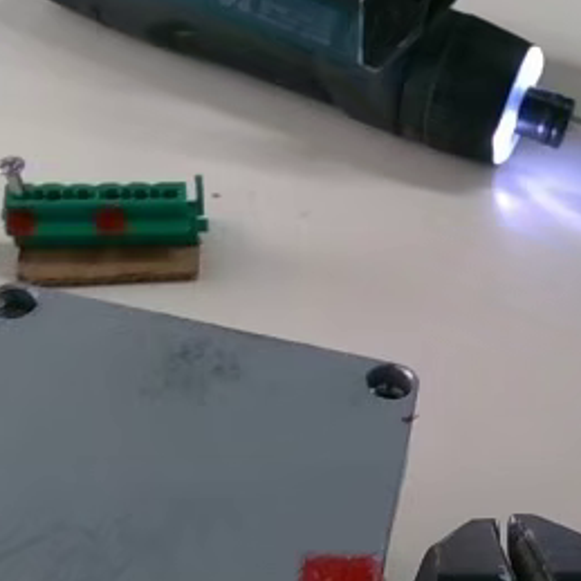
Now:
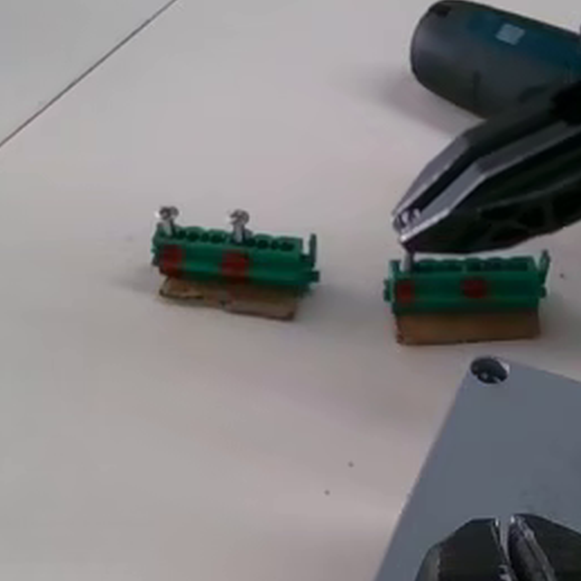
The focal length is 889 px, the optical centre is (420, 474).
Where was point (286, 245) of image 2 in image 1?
out of view
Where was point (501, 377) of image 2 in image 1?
[26, 308]
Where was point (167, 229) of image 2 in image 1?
out of view
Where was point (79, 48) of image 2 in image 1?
out of view
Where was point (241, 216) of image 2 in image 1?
out of view
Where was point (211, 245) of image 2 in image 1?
out of view
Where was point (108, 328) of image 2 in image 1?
out of view
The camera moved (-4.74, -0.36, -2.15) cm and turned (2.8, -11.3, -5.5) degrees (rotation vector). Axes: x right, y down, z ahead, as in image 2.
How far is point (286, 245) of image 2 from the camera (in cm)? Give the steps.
In image 1: out of view, so can't triangulate
Depth ~ 25.9 cm
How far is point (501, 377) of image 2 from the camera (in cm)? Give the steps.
In image 1: (26, 308)
Lens distortion: small
With the camera's turn undone = (26, 308) rotated by (-2.8, 11.3, 5.5) degrees = (237, 335)
Shift in x = 237 - 501 = -264 px
Pixels from centre = 237 - 420 = -183 px
Depth = (focal length * move right - pixels from centre * move ahead) / shift = (889 * (-4.74) - (-183) * (-2.15)) / (-264) = (-4213.86 - 393.45) / (-264) = -4607.31 / (-264) = 17.5 cm
